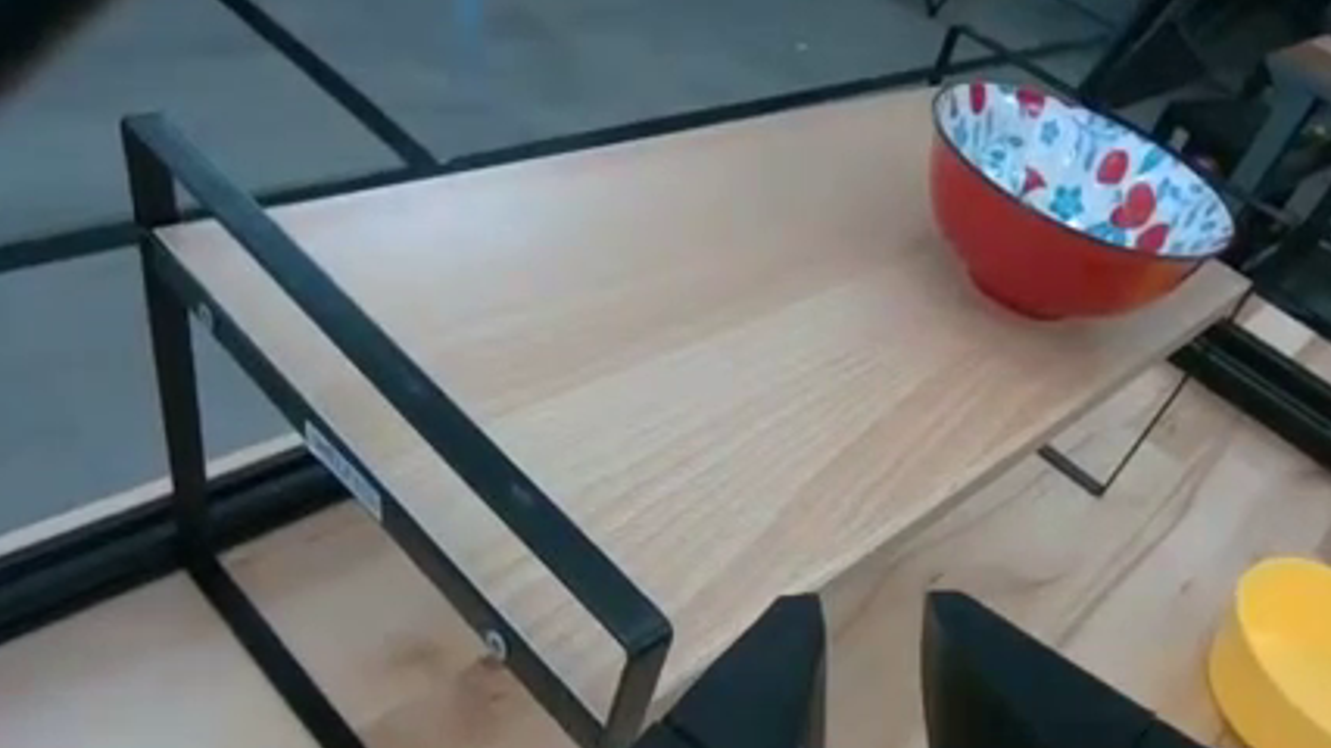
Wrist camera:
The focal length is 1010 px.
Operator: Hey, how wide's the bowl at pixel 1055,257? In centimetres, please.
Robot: About 9.8 centimeters, judging by the image.
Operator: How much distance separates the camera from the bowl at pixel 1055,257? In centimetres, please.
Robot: I'd say 34.9 centimeters.
